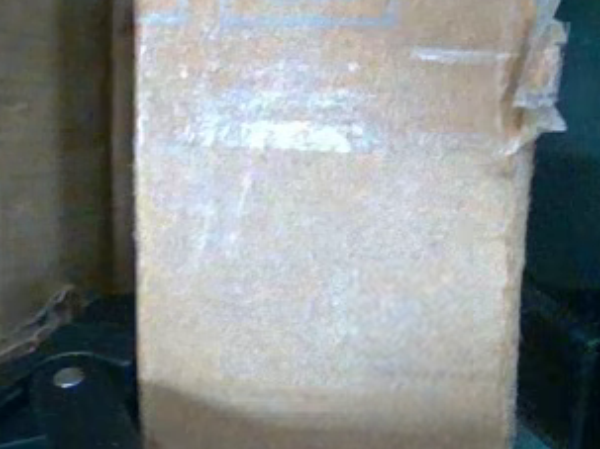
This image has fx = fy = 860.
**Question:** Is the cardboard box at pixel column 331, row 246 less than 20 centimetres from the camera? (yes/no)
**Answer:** yes

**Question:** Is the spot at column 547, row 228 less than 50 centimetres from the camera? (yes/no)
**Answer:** yes

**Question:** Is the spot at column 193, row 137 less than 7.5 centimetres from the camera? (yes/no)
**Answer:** no

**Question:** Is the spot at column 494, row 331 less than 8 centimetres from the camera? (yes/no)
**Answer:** no

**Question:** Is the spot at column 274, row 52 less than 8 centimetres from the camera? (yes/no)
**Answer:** no

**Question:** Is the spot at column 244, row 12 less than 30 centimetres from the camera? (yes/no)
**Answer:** yes

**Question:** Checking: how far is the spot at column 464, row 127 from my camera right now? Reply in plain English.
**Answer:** Depth: 11.4 centimetres.

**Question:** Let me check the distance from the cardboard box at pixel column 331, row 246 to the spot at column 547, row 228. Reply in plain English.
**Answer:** That's roughly 11.6 centimetres.

